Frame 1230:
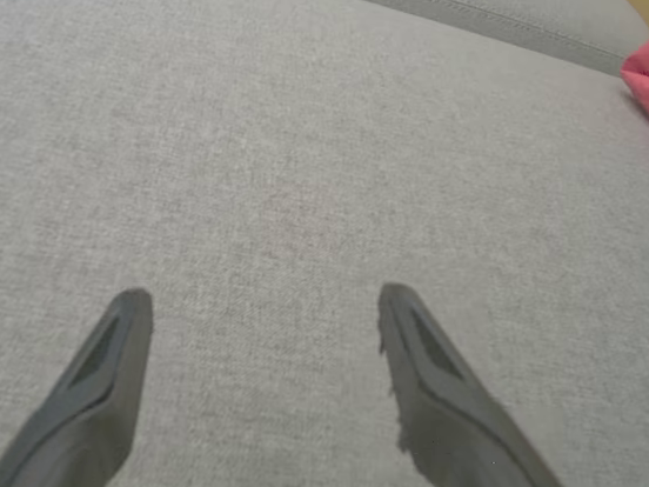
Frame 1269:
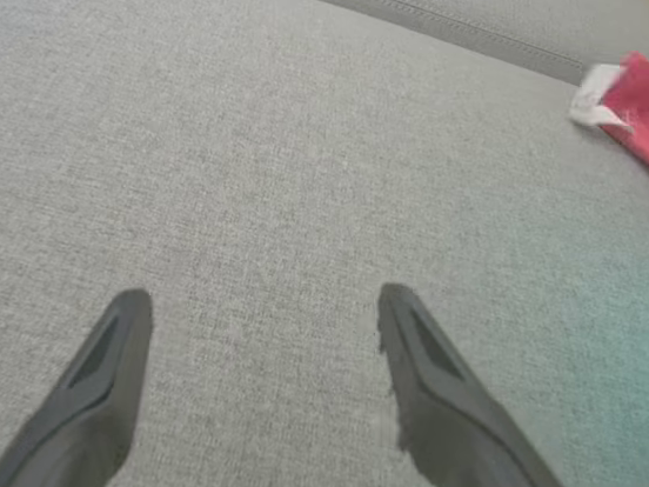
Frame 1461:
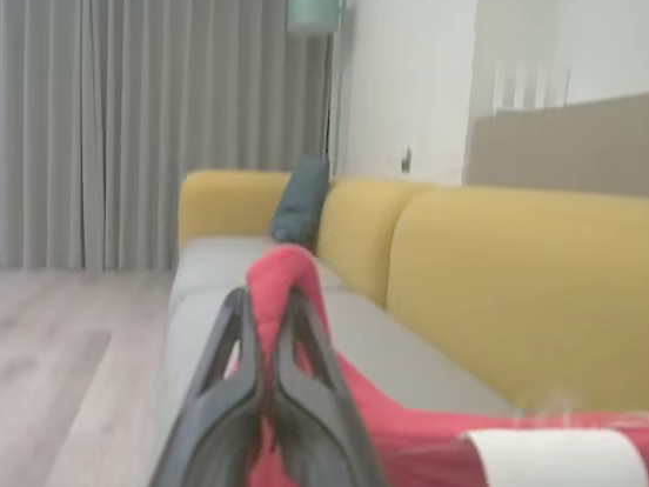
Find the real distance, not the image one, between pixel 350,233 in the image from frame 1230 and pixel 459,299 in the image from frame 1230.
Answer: ~42 millimeters
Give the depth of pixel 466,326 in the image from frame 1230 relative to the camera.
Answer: ~190 millimeters
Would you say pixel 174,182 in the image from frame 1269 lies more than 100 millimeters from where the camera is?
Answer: Yes
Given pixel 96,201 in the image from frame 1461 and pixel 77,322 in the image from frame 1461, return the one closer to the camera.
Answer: Pixel 77,322 in the image from frame 1461
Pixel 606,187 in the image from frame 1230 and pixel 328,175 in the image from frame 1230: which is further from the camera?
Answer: Pixel 606,187 in the image from frame 1230
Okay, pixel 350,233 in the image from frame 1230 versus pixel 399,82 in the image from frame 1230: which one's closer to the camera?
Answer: Pixel 350,233 in the image from frame 1230
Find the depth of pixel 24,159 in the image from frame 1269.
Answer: ~194 millimeters
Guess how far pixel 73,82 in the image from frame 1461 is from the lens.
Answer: ~3397 millimeters
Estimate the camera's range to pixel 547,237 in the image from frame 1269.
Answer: ~257 millimeters
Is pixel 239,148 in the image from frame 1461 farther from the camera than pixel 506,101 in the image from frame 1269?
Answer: Yes
